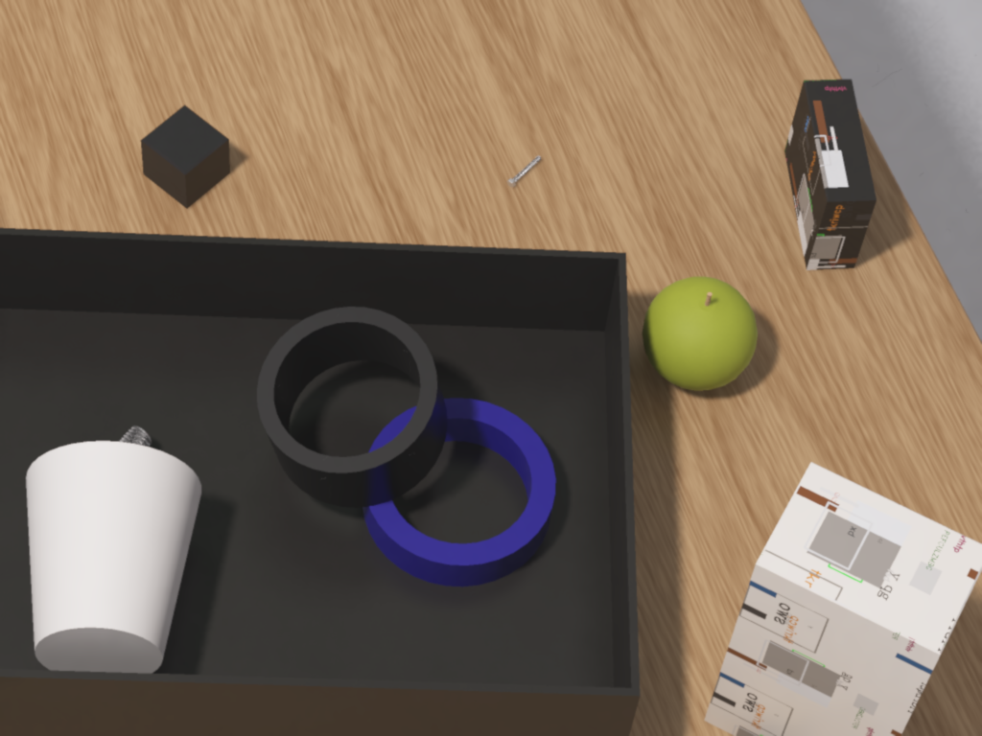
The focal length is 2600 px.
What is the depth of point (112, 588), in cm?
126.1
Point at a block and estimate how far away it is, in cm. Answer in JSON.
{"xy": [185, 156], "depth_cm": 145.7}
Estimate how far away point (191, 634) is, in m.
1.337
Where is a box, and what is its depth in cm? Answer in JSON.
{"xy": [842, 616], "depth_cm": 118.5}
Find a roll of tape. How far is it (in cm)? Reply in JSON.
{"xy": [486, 553], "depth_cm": 134.6}
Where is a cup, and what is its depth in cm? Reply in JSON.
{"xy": [107, 553], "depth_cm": 126.8}
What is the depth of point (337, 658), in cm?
133.5
